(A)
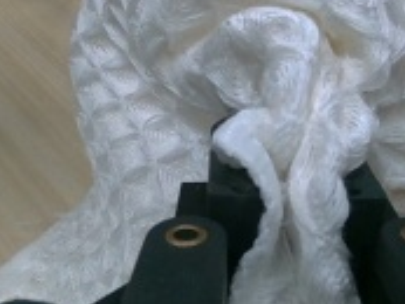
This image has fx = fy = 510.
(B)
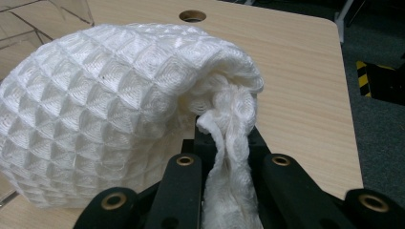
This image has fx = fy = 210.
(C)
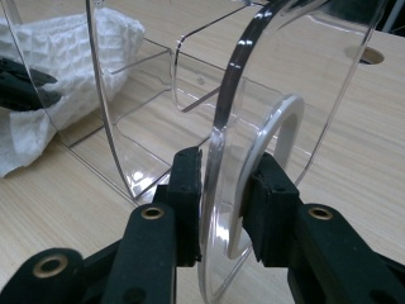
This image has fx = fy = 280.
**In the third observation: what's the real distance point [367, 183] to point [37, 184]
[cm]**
24.6

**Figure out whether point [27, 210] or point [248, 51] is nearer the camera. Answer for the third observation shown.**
point [248, 51]

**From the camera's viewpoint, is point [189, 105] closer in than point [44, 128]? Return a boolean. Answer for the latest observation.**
False

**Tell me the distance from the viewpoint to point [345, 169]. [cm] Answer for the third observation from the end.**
8.1

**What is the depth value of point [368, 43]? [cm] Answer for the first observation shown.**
8.4

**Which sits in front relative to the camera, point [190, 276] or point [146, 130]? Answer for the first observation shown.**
point [190, 276]

